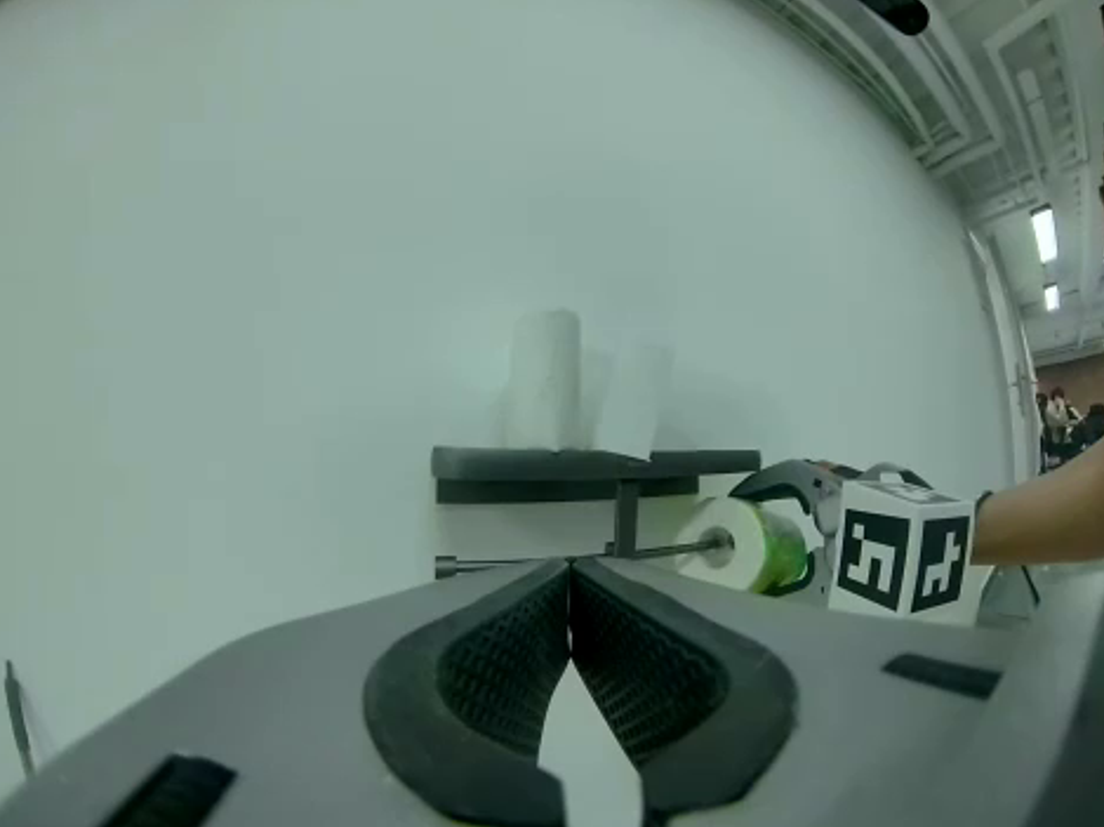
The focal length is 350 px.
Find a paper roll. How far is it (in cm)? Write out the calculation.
Location: (542, 406)
Opposite edges: (539, 449), (544, 313)
Size in the image = √((544 - 539)² + (449 - 313)²) = 136 px
Real size ≈ 9.5 cm
Distance = focal length × real size / size in the image = 350 × 9.5 / 136 = 24.4 cm
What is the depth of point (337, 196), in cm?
29.8
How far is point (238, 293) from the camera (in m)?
0.254
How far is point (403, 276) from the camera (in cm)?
31.1
